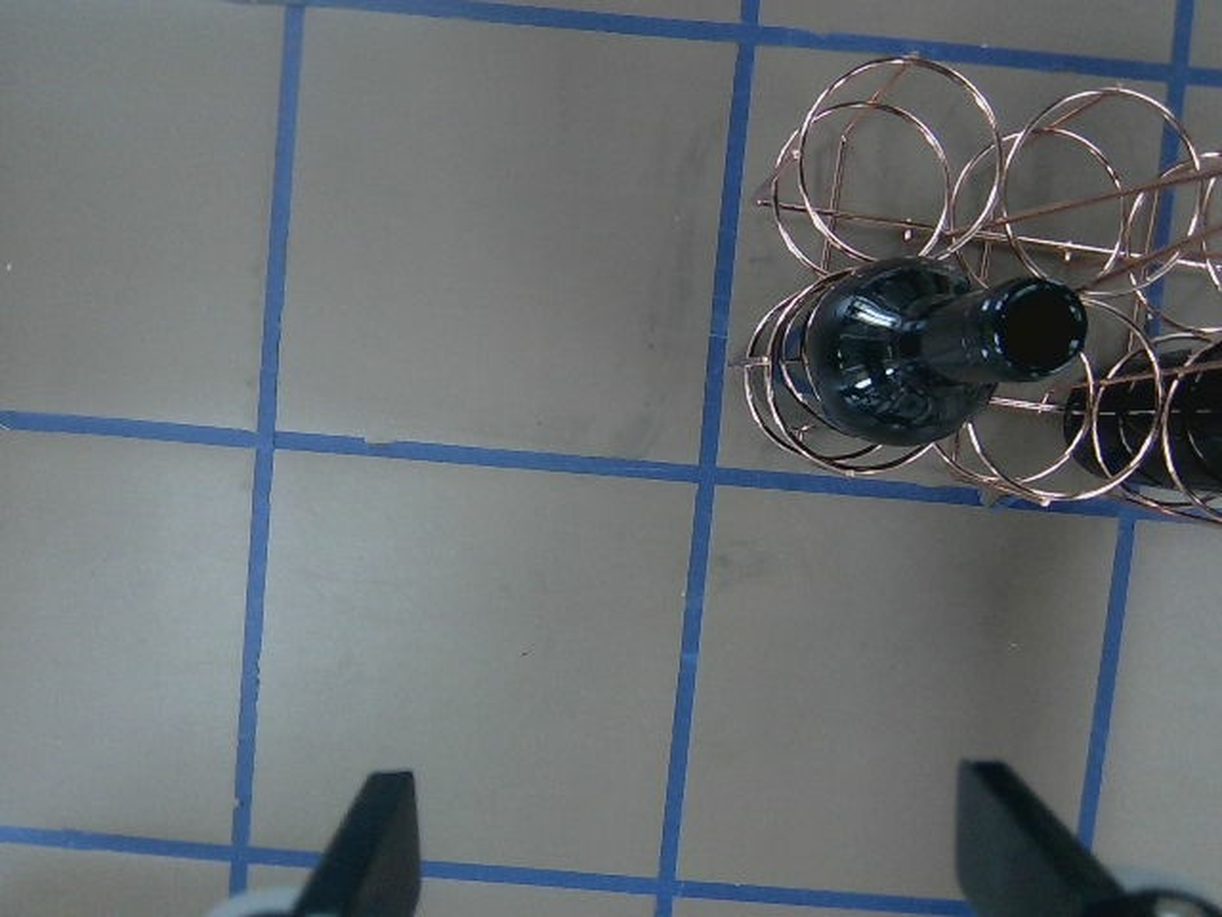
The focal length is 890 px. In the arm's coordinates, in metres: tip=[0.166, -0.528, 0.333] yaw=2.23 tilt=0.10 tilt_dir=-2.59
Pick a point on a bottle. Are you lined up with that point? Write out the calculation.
Bottle: pixel (909, 348)
Where the gripper would land: (632, 556)
Gap right in the picture ≈ 0.090 m
Gap up in the picture ≈ 0.092 m
Picture right, in the arm's axes = (cos(yaw), sin(yaw)) = (cos(2.23), sin(2.23)) = (-0.612, 0.790)
Picture up, in the arm's axes = (-sin(yaw), cos(yaw)) = (-0.790, -0.612)
Move = gap right * picture right + gap up * picture up = 0.090 * (-0.612, 0.790) + 0.092 * (-0.790, -0.612) = (-0.128, 0.015) m
Target = tip + move = (0.166, -0.528) + (-0.128, 0.015) = (0.038, -0.513) m
Length of the move = sqrt((-0.128)^2 + 0.015^2) = 0.129 m
Lined up (within 0.02 m)? 0.129 >= 0.02, so no
